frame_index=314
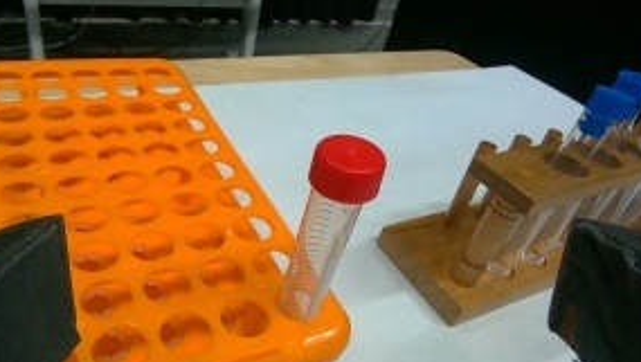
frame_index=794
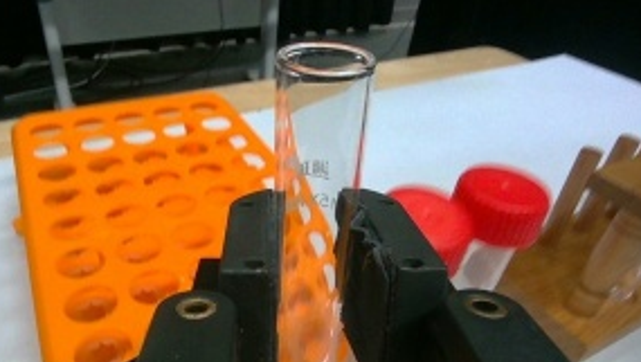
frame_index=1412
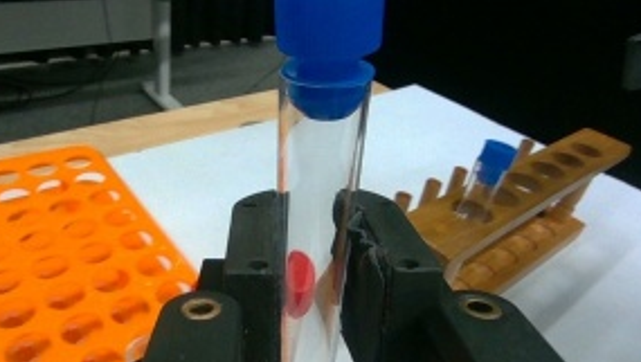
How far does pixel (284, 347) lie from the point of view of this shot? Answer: about 8.8 cm
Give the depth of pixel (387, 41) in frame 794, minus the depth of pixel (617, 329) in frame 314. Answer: 246.0 cm
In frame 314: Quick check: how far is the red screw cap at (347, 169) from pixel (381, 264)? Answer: about 16.3 cm
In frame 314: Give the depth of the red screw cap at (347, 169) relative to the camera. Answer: about 13.8 cm
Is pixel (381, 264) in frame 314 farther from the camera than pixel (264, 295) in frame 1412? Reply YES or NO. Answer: YES
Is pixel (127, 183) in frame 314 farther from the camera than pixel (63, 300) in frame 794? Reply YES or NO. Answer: YES
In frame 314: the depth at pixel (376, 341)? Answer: about 24.2 cm
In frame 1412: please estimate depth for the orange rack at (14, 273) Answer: about 21.8 cm
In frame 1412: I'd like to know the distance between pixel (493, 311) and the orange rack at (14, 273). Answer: about 22.7 cm
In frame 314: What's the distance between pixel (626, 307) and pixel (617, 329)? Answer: about 0.4 cm
